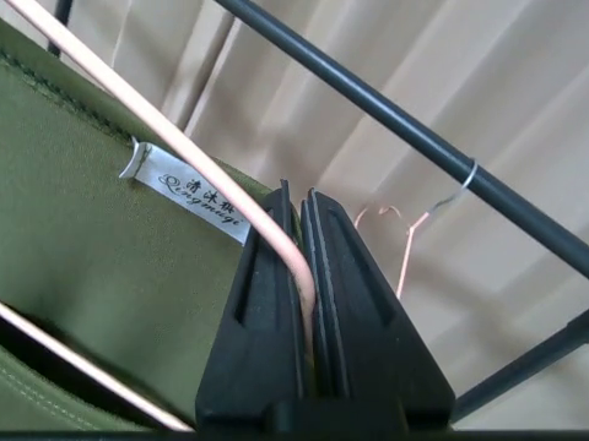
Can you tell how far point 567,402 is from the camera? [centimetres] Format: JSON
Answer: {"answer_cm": 72.2}
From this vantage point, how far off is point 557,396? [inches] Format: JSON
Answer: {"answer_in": 28.5}
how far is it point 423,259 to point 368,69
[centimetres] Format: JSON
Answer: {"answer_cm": 33.7}
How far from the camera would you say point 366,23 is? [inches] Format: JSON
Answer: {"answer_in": 23.3}
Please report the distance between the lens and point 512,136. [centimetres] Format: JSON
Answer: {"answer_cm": 58.6}
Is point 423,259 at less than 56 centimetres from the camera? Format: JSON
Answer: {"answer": false}
